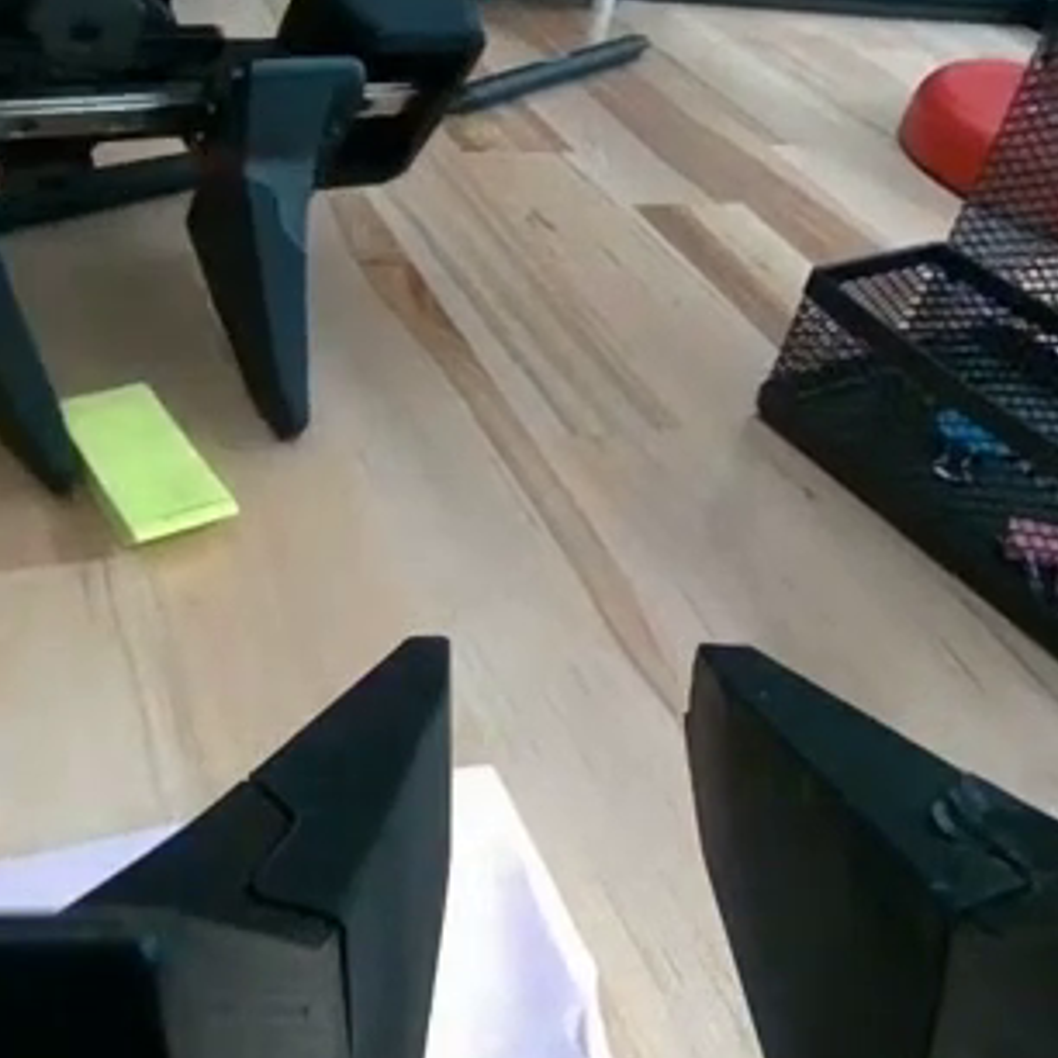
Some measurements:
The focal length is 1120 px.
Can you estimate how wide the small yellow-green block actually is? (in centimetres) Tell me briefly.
Somewhere near 2.0 centimetres.
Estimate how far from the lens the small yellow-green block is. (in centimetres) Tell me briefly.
About 21.2 centimetres from the camera.
